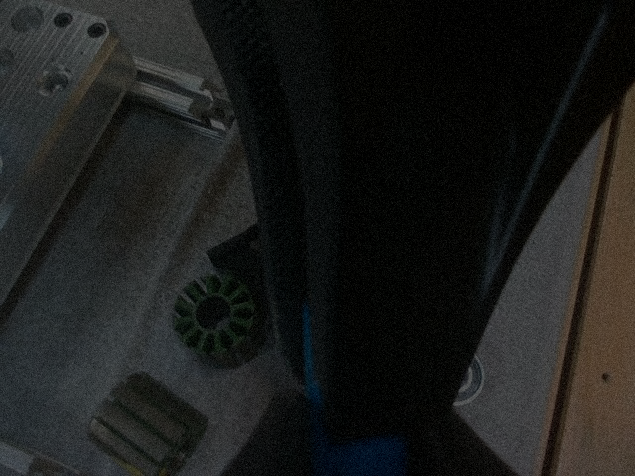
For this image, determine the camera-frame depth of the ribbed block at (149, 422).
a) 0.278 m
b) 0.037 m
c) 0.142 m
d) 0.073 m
a
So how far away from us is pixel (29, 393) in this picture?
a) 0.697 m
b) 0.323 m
b
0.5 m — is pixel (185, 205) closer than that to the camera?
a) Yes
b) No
a
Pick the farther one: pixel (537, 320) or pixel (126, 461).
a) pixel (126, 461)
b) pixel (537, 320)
b
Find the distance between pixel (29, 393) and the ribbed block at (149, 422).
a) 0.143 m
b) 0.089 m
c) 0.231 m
b
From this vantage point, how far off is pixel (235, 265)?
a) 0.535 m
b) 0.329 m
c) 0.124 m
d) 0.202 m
b
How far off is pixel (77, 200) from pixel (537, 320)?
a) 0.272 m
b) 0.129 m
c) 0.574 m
a
